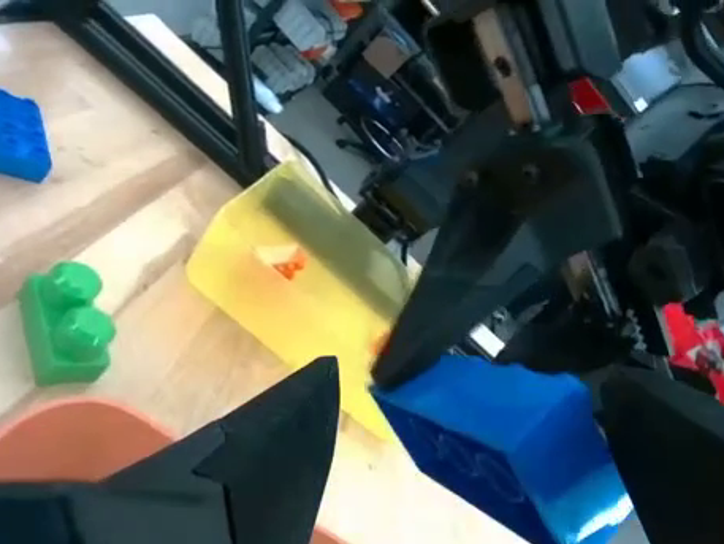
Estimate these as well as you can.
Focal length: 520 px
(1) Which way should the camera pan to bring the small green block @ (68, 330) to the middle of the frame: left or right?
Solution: Left.
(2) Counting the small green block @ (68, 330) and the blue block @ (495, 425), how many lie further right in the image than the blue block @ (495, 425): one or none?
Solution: None.
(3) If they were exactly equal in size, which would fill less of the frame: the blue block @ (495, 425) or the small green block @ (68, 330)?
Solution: The small green block.
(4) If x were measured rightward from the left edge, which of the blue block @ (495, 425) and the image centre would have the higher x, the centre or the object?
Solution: The object.
